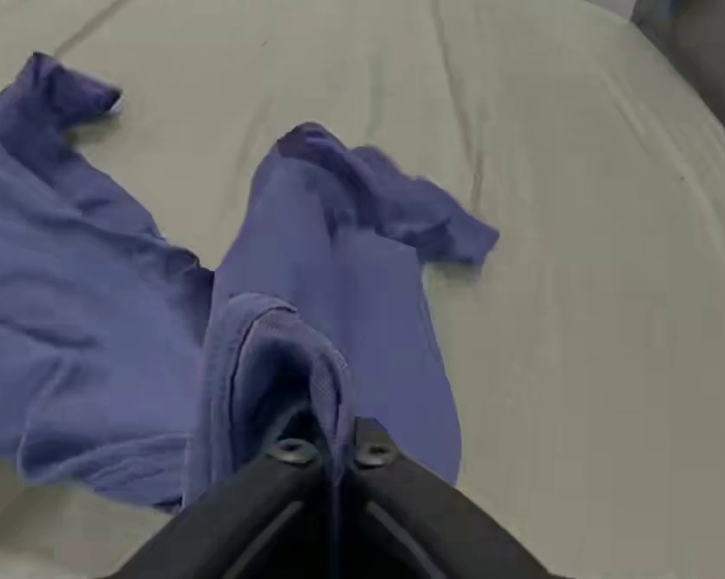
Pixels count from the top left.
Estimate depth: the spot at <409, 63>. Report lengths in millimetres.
524
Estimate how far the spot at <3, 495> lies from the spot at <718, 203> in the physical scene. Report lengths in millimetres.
698
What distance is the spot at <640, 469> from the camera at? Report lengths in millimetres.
280
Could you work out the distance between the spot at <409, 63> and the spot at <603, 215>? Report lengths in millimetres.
276
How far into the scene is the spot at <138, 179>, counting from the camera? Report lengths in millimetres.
339
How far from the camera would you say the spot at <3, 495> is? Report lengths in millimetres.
199
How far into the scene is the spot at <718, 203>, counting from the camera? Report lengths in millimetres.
485
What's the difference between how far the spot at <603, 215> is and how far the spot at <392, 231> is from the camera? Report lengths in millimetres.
83
